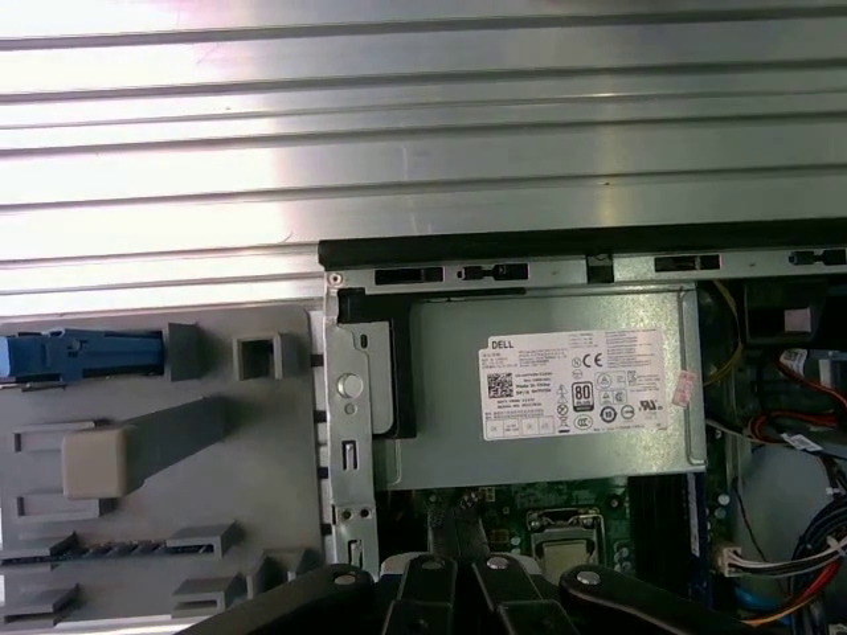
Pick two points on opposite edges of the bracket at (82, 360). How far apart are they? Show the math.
True size: about 2.4 cm
Edges: (82, 330), (82, 379)
Apparent size = 379 - 330 = 49 px
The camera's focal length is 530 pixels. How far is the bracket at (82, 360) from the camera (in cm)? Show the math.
Depth = focal length * true size / apparent size = 530 * 2.4 / 49 = 26.0 cm
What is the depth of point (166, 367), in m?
0.325
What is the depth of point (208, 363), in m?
0.363
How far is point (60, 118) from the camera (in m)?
0.371
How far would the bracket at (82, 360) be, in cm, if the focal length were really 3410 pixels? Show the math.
Depth = focal length * true size / apparent size = 3410 * 2.4 / 49 = 167.0 cm
